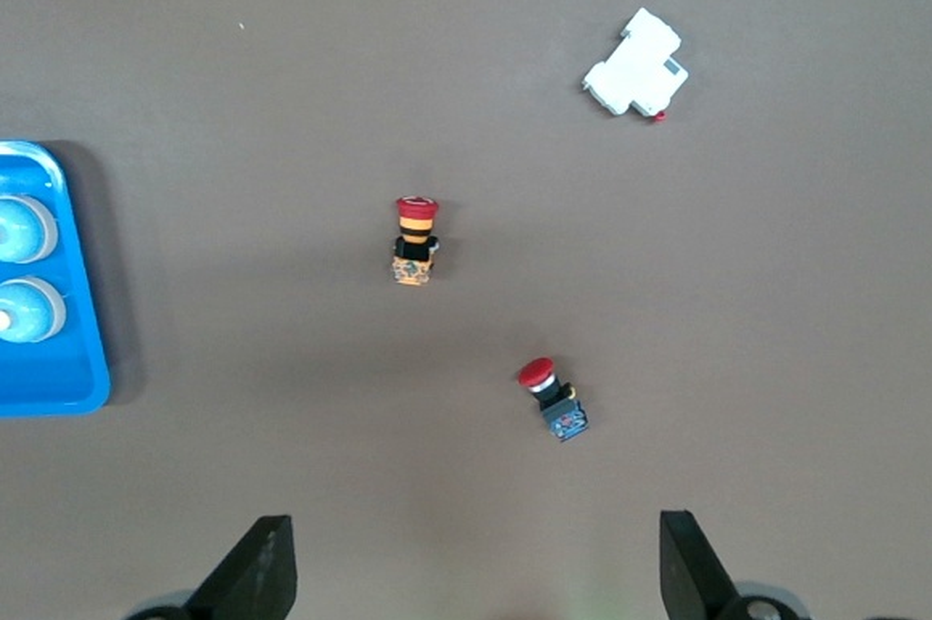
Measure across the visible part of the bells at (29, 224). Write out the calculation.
Physical size ≈ 6.0 cm
Opposite edges: (29, 198), (29, 262)
Size in the image = 262 − 198 = 64 px
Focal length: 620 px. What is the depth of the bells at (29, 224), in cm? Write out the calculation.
Depth = focal length × physical size ÷ size in the image = 620 × 6.0 ÷ 64 = 58.1 cm
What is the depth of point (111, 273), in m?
0.605
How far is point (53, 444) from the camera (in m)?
0.653
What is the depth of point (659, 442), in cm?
63.8
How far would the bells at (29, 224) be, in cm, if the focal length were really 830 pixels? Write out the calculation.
Depth = focal length × physical size ÷ size in the image = 830 × 6.0 ÷ 64 = 77.8 cm
